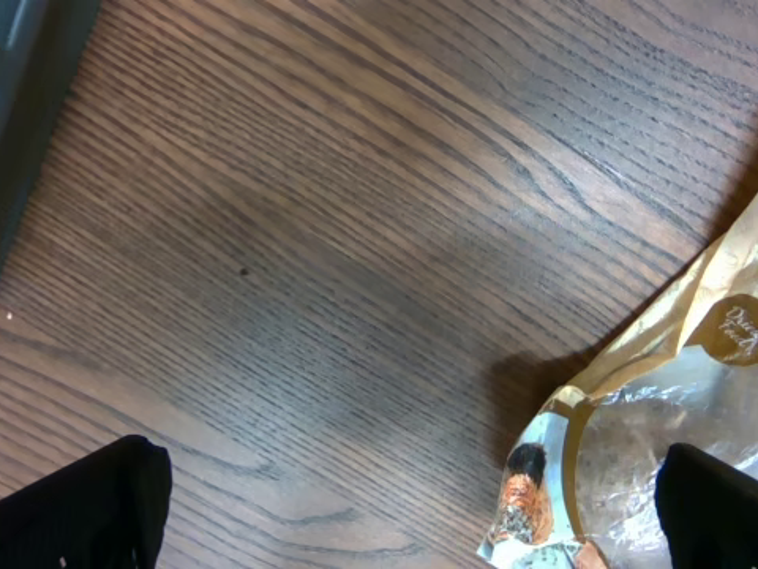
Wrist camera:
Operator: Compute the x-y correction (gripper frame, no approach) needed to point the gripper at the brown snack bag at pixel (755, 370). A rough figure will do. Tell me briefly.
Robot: The gripper should go 11cm to the right and 2cm down.
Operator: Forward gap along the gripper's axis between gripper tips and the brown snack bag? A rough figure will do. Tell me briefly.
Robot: Roughly 6cm.
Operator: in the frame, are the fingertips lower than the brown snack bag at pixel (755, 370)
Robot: Yes.
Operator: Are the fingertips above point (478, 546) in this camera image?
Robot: Yes.
